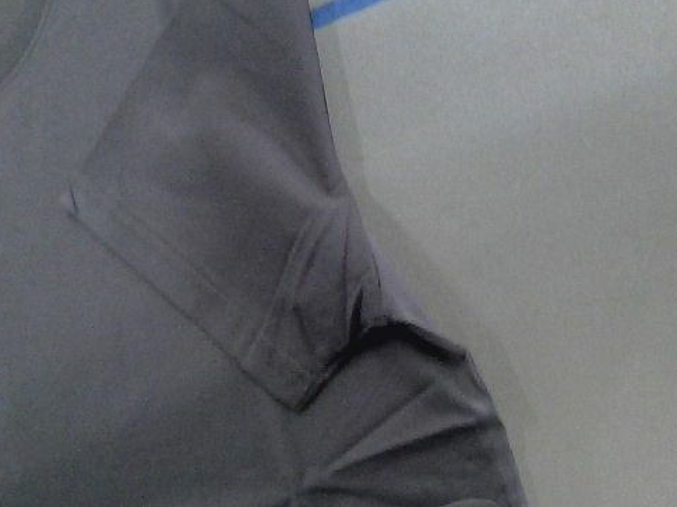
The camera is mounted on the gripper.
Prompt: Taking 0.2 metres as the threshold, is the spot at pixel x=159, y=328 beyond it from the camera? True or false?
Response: true

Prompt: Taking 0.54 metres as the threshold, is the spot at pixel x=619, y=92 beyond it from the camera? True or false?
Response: false

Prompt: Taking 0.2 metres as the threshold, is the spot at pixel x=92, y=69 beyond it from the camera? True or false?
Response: true

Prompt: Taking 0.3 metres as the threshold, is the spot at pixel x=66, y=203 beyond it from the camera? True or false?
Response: true

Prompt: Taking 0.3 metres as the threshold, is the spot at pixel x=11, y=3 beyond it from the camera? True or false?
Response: true

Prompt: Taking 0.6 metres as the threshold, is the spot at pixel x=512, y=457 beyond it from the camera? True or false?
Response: false

